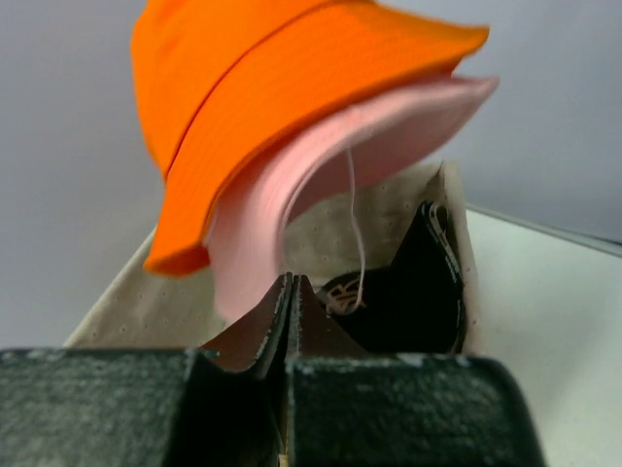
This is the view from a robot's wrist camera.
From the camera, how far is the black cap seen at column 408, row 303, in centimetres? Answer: 31.4
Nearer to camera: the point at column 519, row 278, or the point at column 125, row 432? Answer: point at column 125, row 432
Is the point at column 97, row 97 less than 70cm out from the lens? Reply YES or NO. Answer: YES
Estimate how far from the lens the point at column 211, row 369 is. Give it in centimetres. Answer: 4.0
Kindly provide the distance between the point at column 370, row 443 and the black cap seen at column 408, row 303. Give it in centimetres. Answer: 29.7
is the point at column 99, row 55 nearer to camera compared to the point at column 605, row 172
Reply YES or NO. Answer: YES
